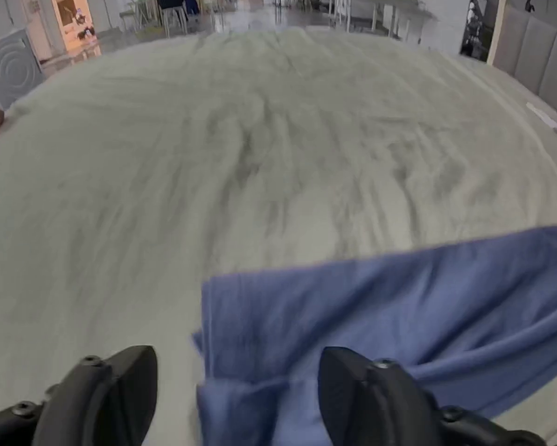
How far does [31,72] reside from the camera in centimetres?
135.4

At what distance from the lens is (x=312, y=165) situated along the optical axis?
0.804ft

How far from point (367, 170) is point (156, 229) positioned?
19.6cm

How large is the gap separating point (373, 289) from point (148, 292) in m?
0.14

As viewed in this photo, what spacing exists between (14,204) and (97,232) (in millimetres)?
161

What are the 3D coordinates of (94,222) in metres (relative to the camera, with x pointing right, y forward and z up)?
(-0.156, 0.190, 0.001)

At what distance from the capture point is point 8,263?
154mm

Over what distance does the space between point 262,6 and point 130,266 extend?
23.593 feet

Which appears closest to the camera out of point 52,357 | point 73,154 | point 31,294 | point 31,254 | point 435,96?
point 52,357

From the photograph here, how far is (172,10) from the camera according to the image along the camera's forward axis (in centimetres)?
296.5

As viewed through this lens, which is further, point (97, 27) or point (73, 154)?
point (97, 27)

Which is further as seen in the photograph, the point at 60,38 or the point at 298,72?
the point at 60,38

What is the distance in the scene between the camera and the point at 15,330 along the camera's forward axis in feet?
0.39

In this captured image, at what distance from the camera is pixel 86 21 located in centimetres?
404.9

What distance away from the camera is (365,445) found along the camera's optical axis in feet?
0.19

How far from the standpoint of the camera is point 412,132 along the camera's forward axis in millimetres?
306

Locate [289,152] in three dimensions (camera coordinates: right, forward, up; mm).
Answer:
(12, 257, 69)

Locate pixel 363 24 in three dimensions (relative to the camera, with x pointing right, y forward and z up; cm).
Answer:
(170.7, 394.3, 365.0)

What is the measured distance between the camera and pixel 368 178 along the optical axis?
23.7 centimetres

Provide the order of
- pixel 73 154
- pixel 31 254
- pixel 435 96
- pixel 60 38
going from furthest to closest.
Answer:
1. pixel 60 38
2. pixel 435 96
3. pixel 73 154
4. pixel 31 254

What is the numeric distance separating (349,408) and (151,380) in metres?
0.08

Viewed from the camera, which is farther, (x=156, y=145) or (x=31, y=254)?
(x=156, y=145)

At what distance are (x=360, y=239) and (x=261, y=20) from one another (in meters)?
5.20
